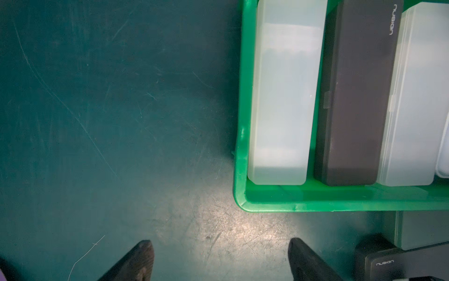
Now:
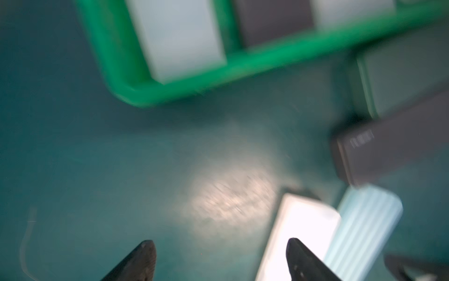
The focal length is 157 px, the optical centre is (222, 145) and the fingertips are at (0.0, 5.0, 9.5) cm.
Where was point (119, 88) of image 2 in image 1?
[238, 196]
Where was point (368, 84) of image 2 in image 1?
[400, 226]
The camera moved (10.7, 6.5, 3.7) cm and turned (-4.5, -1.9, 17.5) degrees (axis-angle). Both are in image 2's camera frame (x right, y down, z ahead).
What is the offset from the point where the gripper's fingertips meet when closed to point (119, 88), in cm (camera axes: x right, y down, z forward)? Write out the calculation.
In image 1: (238, 196)
Lens distortion: small
With the camera's turn undone = (238, 196) rotated by (4.5, 1.9, -17.5) degrees = (255, 175)
Shift in x = 255 - 119 = 136 px
Pixels from centre = 255 - 222 = 33 px
Depth = (focal length * move right - pixels from centre * move ahead) / shift = (157 * 10.7 - 33 * 3.7) / 136 = (1679.9 - 122.1) / 136 = 1557.8 / 136 = 11.5 cm
Right of the camera ~ -7.5 cm
Down from the camera ~ -3.9 cm
From the fingertips = (right, down, depth) - fingertips = (-7.5, -3.9, 11.5) - (0.0, 5.0, 9.5) = (-7.5, -8.9, 2.0) cm
Between the fingers? no
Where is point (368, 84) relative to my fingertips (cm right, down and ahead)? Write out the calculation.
In image 1: (400, 226)
Lens distortion: small, but non-square pixels can throw off triangulation
Depth by eye ~ 17.2 cm
Right of the camera ~ 16.0 cm
Down from the camera ~ -6.3 cm
From the fingertips = (right, down, depth) - fingertips = (16.0, -6.3, 17.2) - (0.0, 5.0, 9.5) = (16.0, -11.3, 7.7) cm
Between the fingers? no
